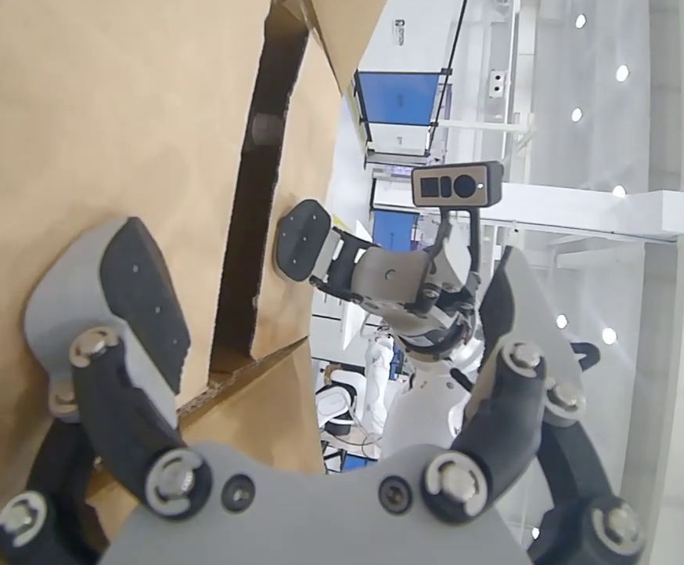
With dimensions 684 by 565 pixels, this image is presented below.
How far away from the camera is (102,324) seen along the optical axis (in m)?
0.08

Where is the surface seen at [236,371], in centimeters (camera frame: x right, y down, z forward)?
(-6.3, 5.3, 22.9)

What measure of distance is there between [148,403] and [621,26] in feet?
21.44

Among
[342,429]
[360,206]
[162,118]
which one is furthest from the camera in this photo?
[360,206]

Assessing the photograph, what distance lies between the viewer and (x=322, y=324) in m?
3.28

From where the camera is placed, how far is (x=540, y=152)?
17.442 ft

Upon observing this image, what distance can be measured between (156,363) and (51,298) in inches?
1.07

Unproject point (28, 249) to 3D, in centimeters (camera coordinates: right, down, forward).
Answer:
(-6.8, -0.7, 7.5)

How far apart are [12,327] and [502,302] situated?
119mm

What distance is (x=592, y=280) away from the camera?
5.75 metres

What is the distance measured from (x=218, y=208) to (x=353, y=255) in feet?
0.46

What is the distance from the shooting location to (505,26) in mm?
5035

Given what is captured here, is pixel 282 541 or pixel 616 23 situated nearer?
pixel 282 541

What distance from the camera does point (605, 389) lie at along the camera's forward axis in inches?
214.16

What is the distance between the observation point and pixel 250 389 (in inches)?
8.63

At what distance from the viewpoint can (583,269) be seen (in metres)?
5.90

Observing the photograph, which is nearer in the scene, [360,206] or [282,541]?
[282,541]

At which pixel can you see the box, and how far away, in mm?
(80, 91), 78 mm
